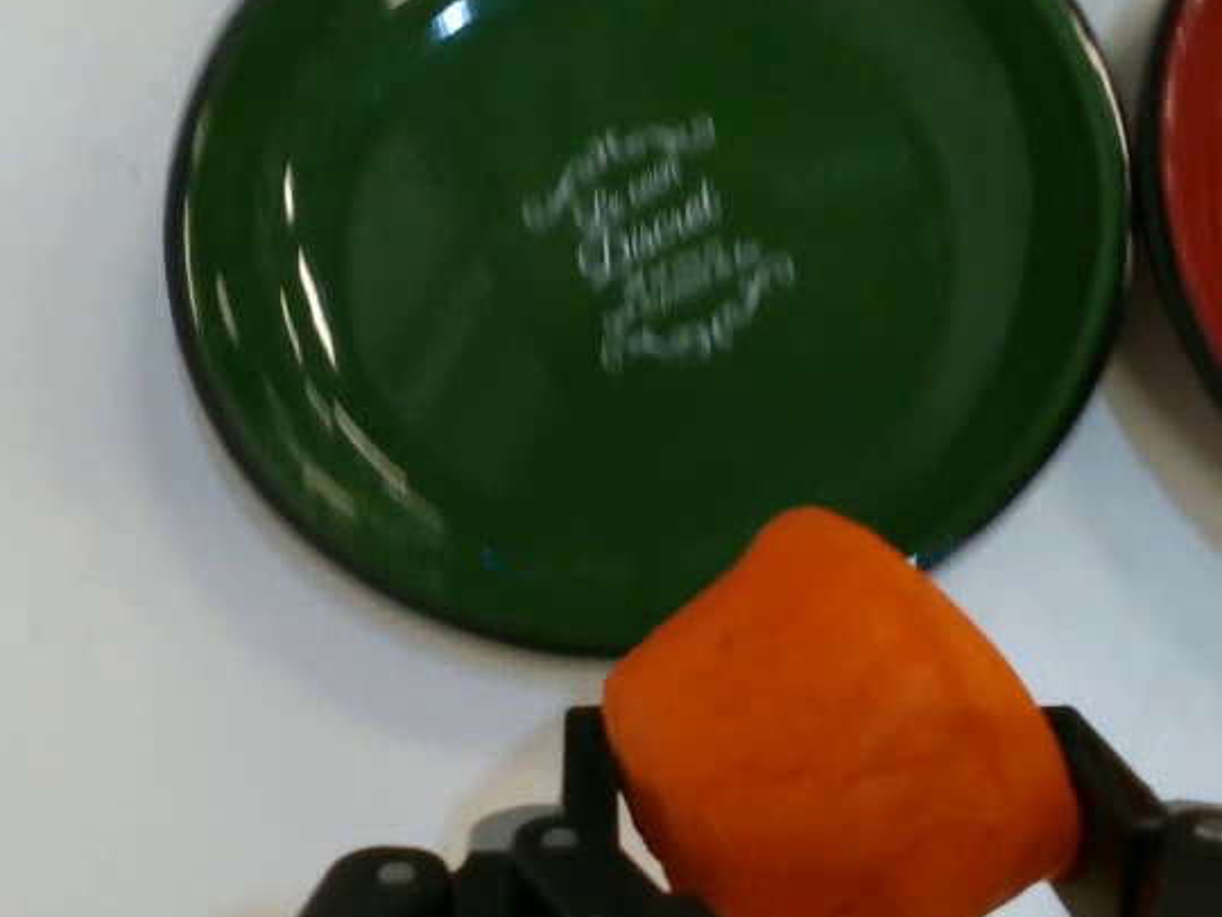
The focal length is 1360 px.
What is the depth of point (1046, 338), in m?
0.314
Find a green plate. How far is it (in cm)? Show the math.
Pixel: (369, 424)
Opposite edges: (177, 324), (1119, 324)
Apparent size = 1119 − 177 = 942 px
Real size ≈ 21.5 cm
Depth = focal length × real size ÷ apparent size = 1360 × 21.5 ÷ 942 = 31.0 cm
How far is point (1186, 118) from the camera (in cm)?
31.9
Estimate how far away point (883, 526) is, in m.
0.311
